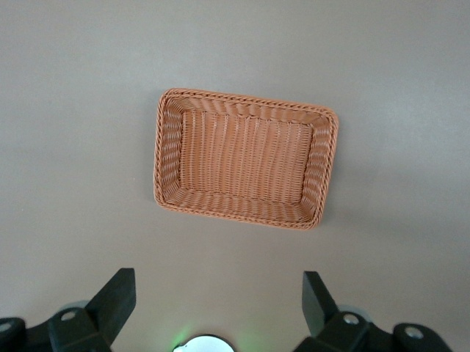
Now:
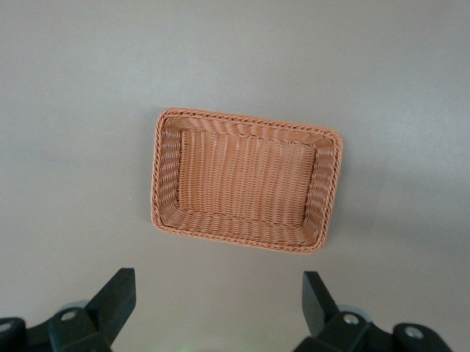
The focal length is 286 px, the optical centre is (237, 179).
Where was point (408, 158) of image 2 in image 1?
[403, 137]
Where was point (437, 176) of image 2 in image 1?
[431, 154]
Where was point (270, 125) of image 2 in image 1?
[268, 104]
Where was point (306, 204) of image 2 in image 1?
[304, 182]
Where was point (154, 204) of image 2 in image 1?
[157, 182]
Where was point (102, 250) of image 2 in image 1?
[107, 229]
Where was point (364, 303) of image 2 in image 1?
[360, 279]
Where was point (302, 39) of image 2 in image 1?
[299, 21]
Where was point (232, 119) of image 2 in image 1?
[231, 98]
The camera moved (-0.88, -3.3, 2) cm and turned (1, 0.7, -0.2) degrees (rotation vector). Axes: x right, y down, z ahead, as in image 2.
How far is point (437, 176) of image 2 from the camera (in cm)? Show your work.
Match in image 1: (431, 154)
Lens distortion: small
Without the rotation = (431, 154) rotated by (-1, -0.7, 0.2) degrees = (426, 160)
Disparity in y = 160 - 176 = -16 px
Pixels from centre = 160 - 179 = -19 px
Depth = (focal length * move down - pixels from centre * move ahead) / disparity = (286 * (-3.3) - (-19) * 2) / (-16) = (-943.8 - (-38)) / (-16) = -905.8 / (-16) = 56.6 cm
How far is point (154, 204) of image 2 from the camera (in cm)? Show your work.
Match in image 1: (157, 182)
Lens distortion: small
Without the rotation = (157, 182) rotated by (-1, -0.7, 0.2) degrees = (153, 187)
Disparity in y = 187 - 204 = -17 px
Pixels from centre = 187 - 179 = 8 px
Depth = (focal length * move down - pixels from centre * move ahead) / disparity = (286 * (-3.3) - 8 * 2) / (-17) = (-943.8 - 16) / (-17) = -959.8 / (-17) = 56.5 cm
